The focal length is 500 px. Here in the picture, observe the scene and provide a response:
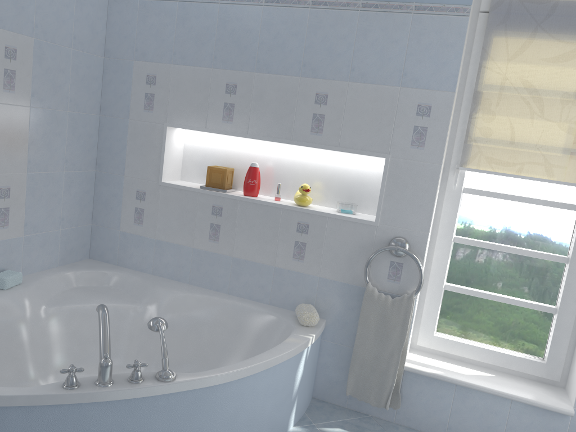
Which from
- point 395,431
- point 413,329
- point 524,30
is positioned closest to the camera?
point 524,30

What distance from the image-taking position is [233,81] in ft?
8.71

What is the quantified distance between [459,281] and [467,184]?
50cm

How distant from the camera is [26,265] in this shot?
2660 mm

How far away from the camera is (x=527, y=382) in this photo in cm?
246

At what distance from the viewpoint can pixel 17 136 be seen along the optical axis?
246 centimetres

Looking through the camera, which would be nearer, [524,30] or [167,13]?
[524,30]

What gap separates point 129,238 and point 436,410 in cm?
195

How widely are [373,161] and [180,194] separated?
3.60 ft

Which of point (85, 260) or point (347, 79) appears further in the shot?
point (85, 260)

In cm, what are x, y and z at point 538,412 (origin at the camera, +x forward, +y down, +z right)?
(232, 91, 116)

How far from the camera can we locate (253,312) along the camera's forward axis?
267 cm

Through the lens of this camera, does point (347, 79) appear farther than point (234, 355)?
No

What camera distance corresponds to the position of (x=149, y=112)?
2.85 meters

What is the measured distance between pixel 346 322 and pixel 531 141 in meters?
1.26

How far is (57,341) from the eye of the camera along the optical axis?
2.51m

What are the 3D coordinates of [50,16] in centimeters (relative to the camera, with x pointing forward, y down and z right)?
(252, -101, -120)

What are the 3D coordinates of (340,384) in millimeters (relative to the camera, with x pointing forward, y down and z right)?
(2635, 890, 275)

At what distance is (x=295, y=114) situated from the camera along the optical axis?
2560 millimetres

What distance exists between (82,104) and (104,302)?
3.68 feet

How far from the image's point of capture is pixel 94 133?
9.69 ft

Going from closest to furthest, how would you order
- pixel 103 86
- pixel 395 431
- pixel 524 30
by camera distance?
pixel 524 30 < pixel 395 431 < pixel 103 86

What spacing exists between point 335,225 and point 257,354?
78 cm
